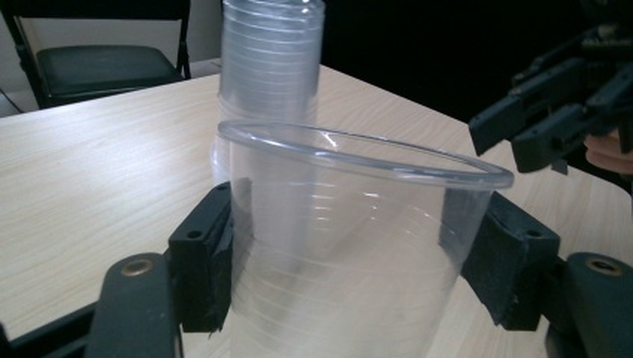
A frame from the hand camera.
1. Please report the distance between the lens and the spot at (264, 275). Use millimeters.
70 millimeters
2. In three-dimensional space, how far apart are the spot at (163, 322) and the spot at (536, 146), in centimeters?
18.7 centimeters
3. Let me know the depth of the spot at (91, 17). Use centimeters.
85.7 centimeters
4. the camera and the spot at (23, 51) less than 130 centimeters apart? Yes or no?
Yes
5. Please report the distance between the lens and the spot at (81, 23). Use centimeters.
117.6 centimeters
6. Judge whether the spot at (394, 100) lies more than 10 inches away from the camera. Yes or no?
Yes
